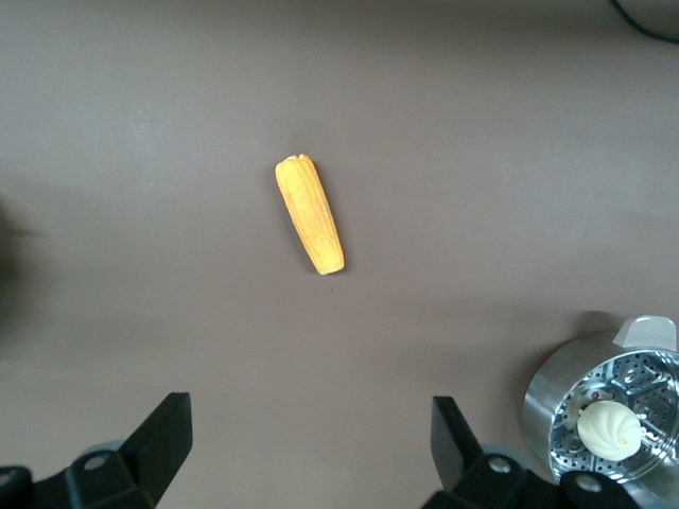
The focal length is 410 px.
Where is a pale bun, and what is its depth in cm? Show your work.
Position in the image: (609, 426)
Opposite edges: (608, 401), (608, 460)
Apparent size = 460 - 401 = 59 px
Actual size ≈ 7.9 cm
Distance = focal length * actual size / apparent size = 410 * 7.9 / 59 = 54.9 cm
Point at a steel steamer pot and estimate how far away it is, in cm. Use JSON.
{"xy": [562, 392], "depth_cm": 51.0}
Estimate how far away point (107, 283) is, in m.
0.56
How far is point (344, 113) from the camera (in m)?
0.54
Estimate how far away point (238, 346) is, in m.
0.57
